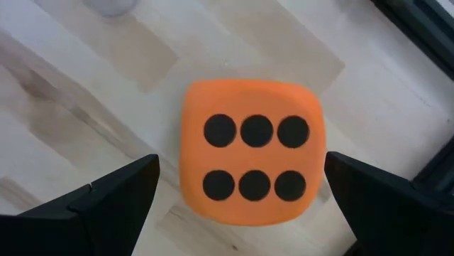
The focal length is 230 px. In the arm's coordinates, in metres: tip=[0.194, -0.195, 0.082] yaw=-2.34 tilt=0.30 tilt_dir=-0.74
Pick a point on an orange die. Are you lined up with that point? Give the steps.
Orange die: at (252, 156)
Going straight down, the gripper lands at: (246, 161)
Gap right in the image ≈ 0.004 m
Gap up in the image ≈ 0.002 m
Image right, in the arm's axes = (cos(yaw), sin(yaw)) = (cos(-2.34), sin(-2.34)) = (-0.696, -0.718)
Image up, in the arm's axes = (-sin(yaw), cos(yaw)) = (0.718, -0.696)
Move = gap right × image right + gap up × image up = 0.004 × (-0.696, -0.718) + 0.002 × (0.718, -0.696) = (-0.001, -0.004) m
Goal = tip + move = (0.194, -0.195) + (-0.001, -0.004) = (0.193, -0.199) m
Length of the move = √((-0.001)² + (-0.004)²) = 0.004 m
Lined up (within 0.02 m)? 0.004 < 0.02, so yes
